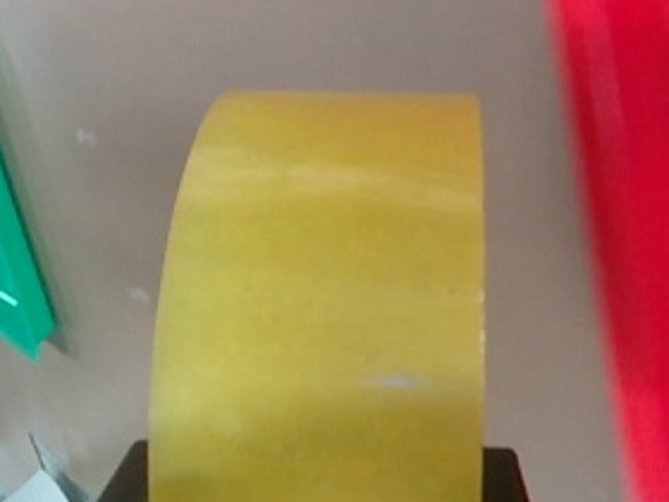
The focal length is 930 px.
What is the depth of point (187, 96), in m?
0.533
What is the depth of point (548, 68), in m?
0.319
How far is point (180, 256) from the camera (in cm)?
13.7
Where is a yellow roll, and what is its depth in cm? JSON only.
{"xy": [318, 388], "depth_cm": 12.7}
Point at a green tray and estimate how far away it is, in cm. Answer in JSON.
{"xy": [10, 292], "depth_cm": 98.8}
